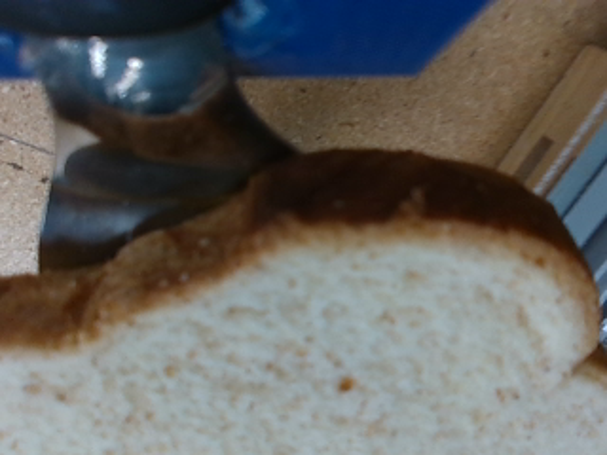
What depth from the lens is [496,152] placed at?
286mm

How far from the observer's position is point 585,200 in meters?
0.22

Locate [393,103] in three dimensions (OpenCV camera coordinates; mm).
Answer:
(37, -56, 265)

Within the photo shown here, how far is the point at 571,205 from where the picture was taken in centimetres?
22.7

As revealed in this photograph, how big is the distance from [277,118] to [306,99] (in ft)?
0.05

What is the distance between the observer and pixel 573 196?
227 millimetres

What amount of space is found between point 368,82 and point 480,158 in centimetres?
7.1

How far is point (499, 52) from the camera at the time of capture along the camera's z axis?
0.26 m

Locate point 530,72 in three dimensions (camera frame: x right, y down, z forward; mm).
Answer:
(100, -70, 268)

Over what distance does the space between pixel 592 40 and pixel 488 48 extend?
0.161 feet

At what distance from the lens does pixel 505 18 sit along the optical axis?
0.25m

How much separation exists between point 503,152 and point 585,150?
68 mm

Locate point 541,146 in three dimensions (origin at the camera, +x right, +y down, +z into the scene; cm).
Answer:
(10.5, -3.6, 26.7)

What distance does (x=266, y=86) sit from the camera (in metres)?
0.25

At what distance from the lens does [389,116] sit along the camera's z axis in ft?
0.88

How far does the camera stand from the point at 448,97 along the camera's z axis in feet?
0.88

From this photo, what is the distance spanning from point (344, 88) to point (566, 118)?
3.94 inches
